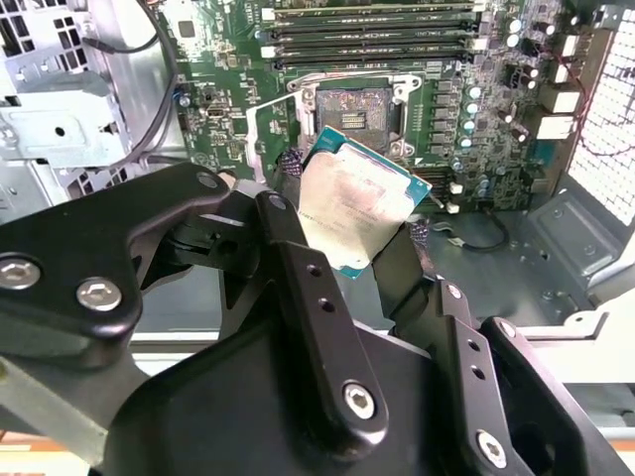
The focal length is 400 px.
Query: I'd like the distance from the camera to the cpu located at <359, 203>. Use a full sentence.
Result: The distance from the camera to the cpu located at <359, 203> is 0.142 m.
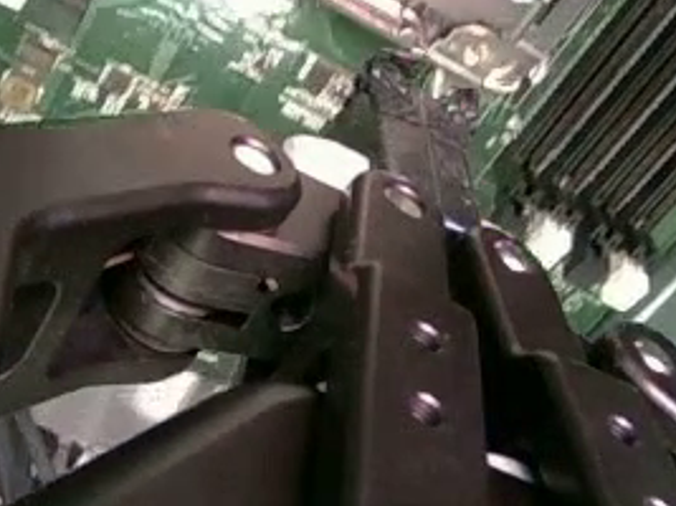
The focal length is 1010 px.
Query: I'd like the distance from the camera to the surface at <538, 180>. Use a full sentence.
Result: The distance from the camera to the surface at <538, 180> is 0.205 m.
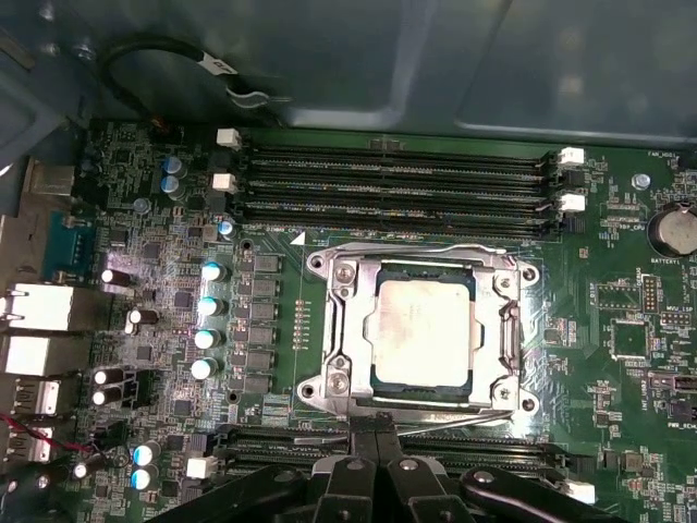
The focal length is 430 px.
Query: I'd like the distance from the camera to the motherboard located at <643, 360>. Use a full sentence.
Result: The distance from the camera to the motherboard located at <643, 360> is 0.187 m.
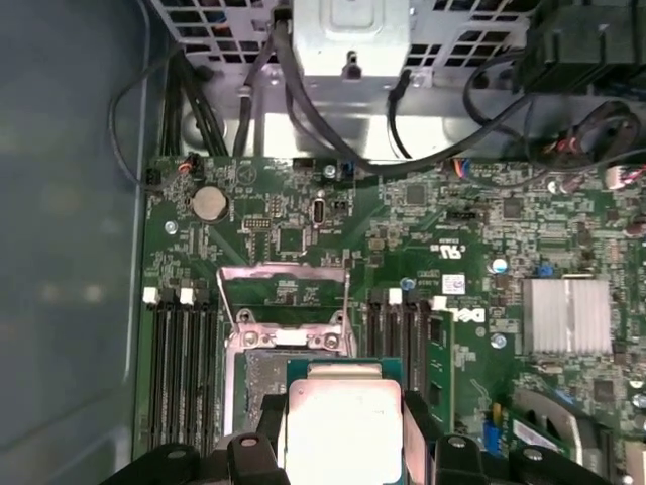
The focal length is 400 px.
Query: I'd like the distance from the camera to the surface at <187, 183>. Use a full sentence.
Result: The distance from the camera to the surface at <187, 183> is 0.242 m.
